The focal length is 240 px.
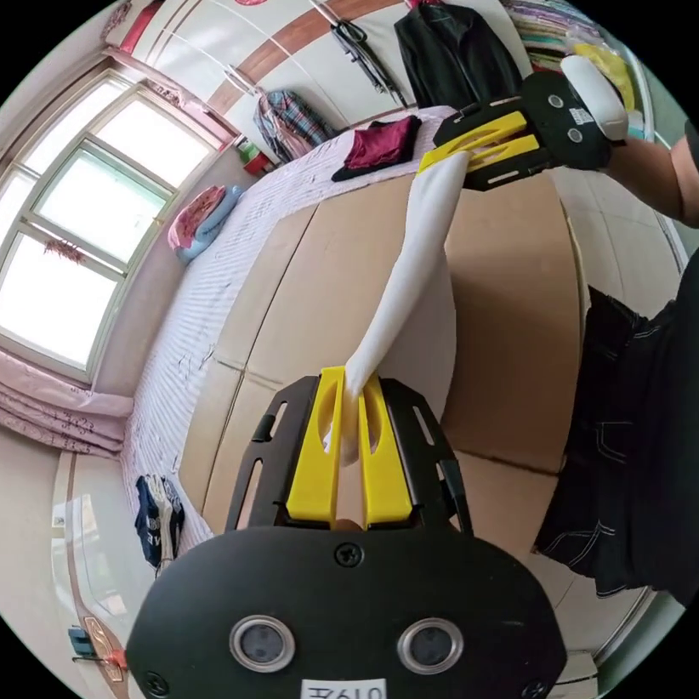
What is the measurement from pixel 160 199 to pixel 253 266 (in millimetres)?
2660

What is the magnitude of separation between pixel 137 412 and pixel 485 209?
2755 millimetres

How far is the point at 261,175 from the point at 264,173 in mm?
71

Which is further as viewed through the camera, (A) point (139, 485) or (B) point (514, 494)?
(A) point (139, 485)

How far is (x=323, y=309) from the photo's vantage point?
0.681 m

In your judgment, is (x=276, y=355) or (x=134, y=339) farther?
(x=134, y=339)

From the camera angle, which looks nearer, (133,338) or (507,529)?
(507,529)

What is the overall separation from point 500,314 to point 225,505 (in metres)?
0.925

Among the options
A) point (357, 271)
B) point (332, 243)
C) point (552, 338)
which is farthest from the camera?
point (332, 243)

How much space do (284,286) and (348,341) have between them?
40.8 centimetres

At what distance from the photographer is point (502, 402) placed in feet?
1.164

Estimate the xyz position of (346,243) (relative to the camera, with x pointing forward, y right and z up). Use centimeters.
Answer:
(74.7, -0.8, 34.7)

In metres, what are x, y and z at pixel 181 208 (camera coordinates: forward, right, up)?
(2.123, -1.928, 1.697)

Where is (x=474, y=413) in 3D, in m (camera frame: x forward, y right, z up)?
(0.373, 0.216, -0.107)

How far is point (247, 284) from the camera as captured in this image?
3.429ft

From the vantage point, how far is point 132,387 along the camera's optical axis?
1.871m

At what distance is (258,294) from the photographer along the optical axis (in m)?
0.943

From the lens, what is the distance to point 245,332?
887 millimetres

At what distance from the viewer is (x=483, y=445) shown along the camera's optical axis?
0.344 m

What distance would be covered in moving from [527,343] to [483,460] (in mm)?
220

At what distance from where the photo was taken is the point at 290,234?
1.002 meters

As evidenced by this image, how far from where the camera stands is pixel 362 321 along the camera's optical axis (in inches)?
23.03

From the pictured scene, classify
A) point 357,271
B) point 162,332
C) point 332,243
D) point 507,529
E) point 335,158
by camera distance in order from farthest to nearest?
point 162,332, point 335,158, point 332,243, point 357,271, point 507,529
